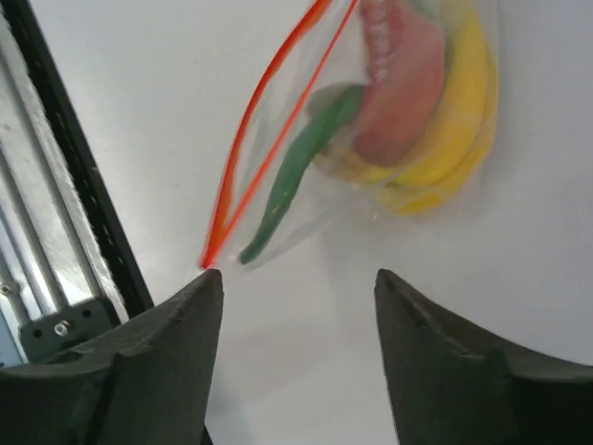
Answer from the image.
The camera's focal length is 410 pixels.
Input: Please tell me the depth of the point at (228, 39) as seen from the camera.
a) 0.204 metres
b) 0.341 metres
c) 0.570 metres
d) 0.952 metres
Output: b) 0.341 metres
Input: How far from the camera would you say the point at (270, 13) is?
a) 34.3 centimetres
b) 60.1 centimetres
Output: a) 34.3 centimetres
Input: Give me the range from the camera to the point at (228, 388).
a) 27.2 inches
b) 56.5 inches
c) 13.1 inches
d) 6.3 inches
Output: c) 13.1 inches
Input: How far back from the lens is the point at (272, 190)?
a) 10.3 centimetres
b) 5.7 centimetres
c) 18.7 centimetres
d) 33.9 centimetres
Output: d) 33.9 centimetres
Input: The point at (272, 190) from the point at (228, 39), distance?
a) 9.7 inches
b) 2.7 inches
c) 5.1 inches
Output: c) 5.1 inches
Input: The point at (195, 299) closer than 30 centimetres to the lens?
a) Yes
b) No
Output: a) Yes
